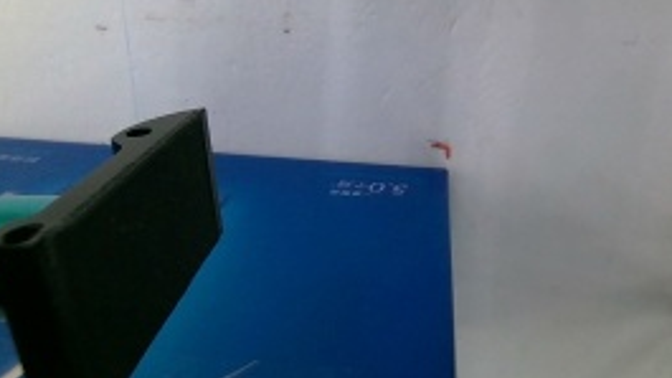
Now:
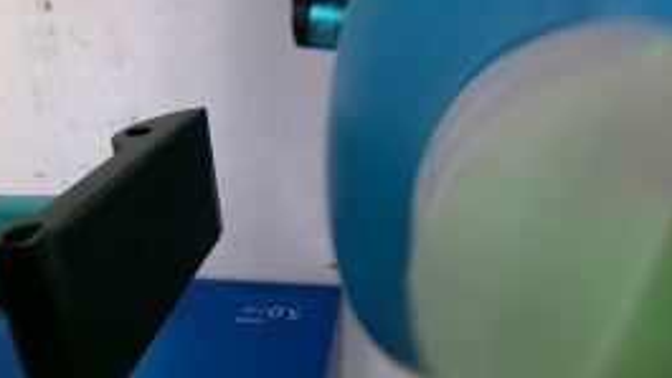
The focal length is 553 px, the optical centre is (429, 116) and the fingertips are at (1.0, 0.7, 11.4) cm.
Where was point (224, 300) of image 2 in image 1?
[312, 175]
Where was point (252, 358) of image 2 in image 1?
[354, 233]
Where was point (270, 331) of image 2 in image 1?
[372, 204]
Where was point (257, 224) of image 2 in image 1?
[349, 92]
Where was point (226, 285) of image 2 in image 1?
[312, 163]
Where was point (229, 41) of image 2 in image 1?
out of view
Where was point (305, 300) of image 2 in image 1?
[410, 178]
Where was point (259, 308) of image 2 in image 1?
[357, 183]
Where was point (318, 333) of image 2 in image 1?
[431, 210]
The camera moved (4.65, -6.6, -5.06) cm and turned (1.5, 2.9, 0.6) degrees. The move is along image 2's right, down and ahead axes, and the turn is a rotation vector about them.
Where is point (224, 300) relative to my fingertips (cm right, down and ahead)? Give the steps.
In image 1: (312, 175)
Lens distortion: small
Corrected for the turn = (312, 175) rotated by (-1.5, -2.9, -0.6) degrees = (283, 192)
Shift in y = 192 - 300 = -108 px
Pixels from centre = 192 - 116 = 76 px
Depth = (focal length × move down - pixels from centre × move ahead) / shift = (553 × (-6.6) - 76 × (-5.06)) / (-108) = (-3649.8 - (-384.56)) / (-108) = -3265.24 / (-108) = 30.2 cm
Right of the camera = (x - centre x) × depth / focal length = (224 - 429) × 30.2 / 553 = -11.2 cm
Down from the camera = (y - centre y) × depth / focal length = (300 - 116) × 30.2 / 553 = 10.0 cm
Offset = (right, down, depth) - fingertips = (-11.2, 10.0, 30.2) - (1.0, 0.7, 11.4) = (-12.2, 9.3, 18.8) cm
Would the fingertips close on that exact spot? no
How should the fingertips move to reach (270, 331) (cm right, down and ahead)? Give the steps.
In image 1: (372, 204)
Lens distortion: small
Corrected for the turn = (372, 204) rotated by (-1.5, -2.9, -0.6) degrees = (344, 220)
Shift in y = 220 - 331 = -111 px
Pixels from centre = 220 - 116 = 104 px
Depth = (focal length × move down - pixels from centre × move ahead) / shift = (553 × (-6.6) - 104 × (-5.06)) / (-111) = (-3649.8 - (-526.24)) / (-111) = -3123.56 / (-111) = 28.1 cm
Right of the camera = (x - centre x) × depth / focal length = (270 - 429) × 28.1 / 553 = -8.1 cm
Down from the camera = (y - centre y) × depth / focal length = (331 - 116) × 28.1 / 553 = 10.9 cm
Offset = (right, down, depth) - fingertips = (-8.1, 10.9, 28.1) - (1.0, 0.7, 11.4) = (-9.1, 10.2, 16.7) cm
Would the fingertips close on that exact spot? no
